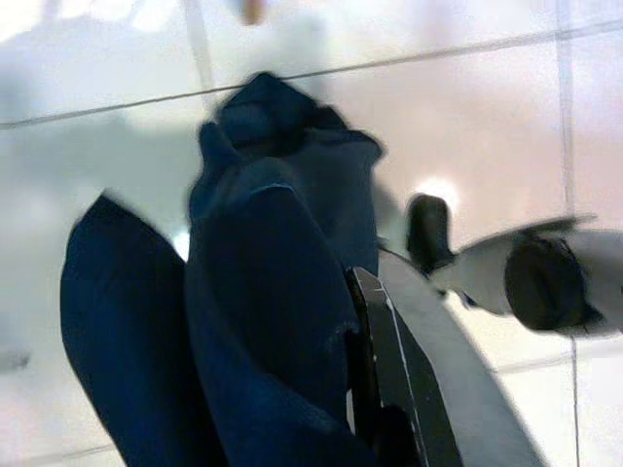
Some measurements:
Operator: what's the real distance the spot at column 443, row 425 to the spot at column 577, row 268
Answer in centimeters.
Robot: About 31.8 cm, straight-line.
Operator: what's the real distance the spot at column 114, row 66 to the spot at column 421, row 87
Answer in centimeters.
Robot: About 48.4 cm, straight-line.
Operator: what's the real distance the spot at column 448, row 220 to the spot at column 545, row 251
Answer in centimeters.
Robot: About 27.7 cm, straight-line.
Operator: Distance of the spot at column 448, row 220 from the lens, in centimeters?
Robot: The depth is 62.0 cm.
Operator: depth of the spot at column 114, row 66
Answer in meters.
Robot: Its depth is about 0.614 m.
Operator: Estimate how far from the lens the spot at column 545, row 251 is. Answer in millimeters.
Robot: Its depth is about 345 mm.
